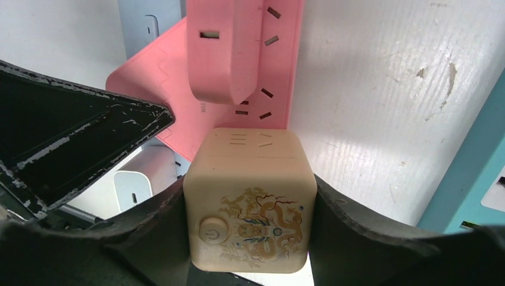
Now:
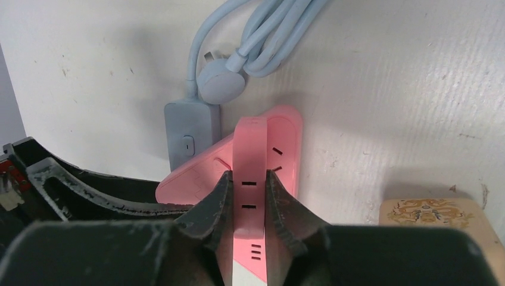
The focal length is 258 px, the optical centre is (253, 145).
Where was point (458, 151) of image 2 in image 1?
[428, 24]
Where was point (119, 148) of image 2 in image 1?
hidden
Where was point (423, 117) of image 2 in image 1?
out of view
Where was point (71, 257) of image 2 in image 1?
on the gripper
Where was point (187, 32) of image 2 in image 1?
out of view
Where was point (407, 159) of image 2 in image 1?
[374, 43]
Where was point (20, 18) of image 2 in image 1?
out of view
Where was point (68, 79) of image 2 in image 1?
out of view
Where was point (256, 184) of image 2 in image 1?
moved
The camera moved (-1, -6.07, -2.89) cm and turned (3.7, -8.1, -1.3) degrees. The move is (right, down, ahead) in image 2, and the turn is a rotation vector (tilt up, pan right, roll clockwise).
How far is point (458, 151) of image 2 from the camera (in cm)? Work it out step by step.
Same point in image 1: (428, 24)
Lens distortion: small
With the camera's turn undone = (428, 24) rotated by (-3.7, 8.1, 1.3) degrees = (484, 36)
Shift in y = 36 - 151 = -115 px
Pixels from centre = 36 - 145 = -109 px
Depth = (focal length · move down - pixels from centre · move ahead) / shift = (258 · (-6.07) - (-109) · (-2.89)) / (-115) = (-1566.06 - 315.01) / (-115) = -1881.07 / (-115) = 16.4 cm
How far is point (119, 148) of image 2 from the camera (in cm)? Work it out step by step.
Same point in image 1: hidden, so can't triangulate
Estimated depth ≈ 32.9 cm
